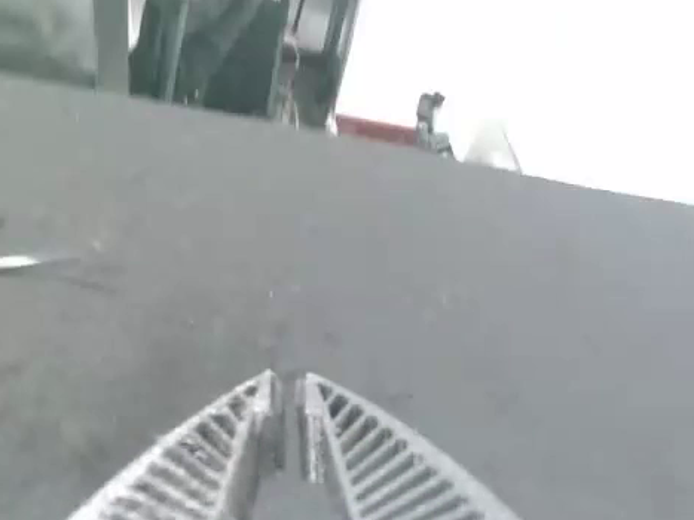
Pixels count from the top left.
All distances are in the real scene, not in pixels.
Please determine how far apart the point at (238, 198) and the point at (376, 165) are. 0.103 m
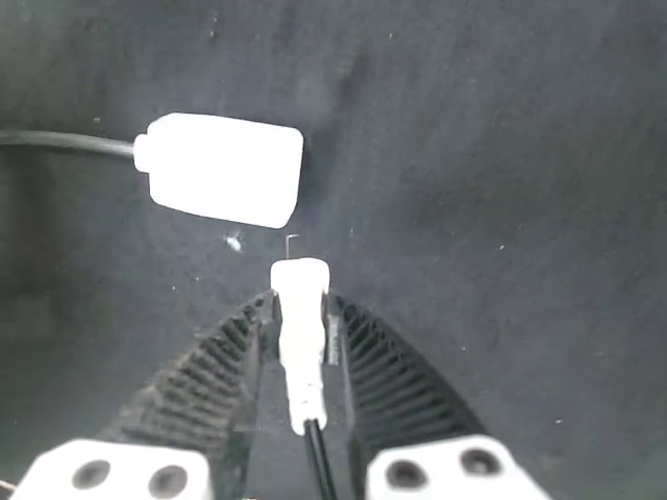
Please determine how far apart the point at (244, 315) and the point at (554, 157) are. 0.123 m
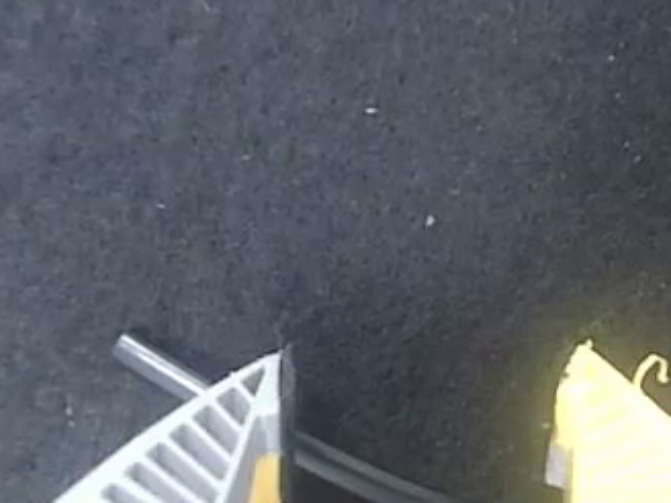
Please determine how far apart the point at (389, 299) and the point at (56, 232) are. 0.047 m
